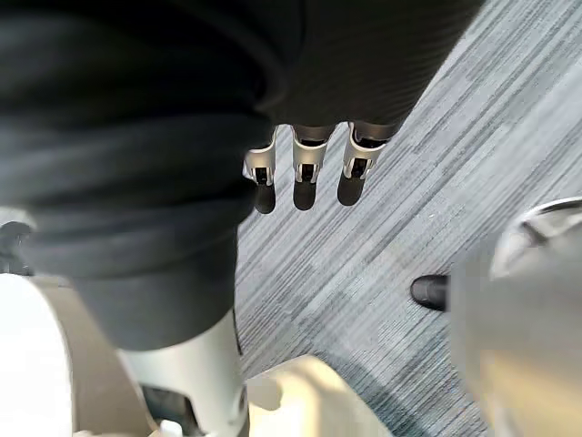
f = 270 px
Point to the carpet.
(x=436, y=137)
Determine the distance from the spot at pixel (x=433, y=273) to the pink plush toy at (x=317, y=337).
I can't answer that: there isn't a pink plush toy in the photo.
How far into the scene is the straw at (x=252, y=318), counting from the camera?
This photo doesn't show any straw.
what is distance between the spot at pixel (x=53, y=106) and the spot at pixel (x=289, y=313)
61 centimeters
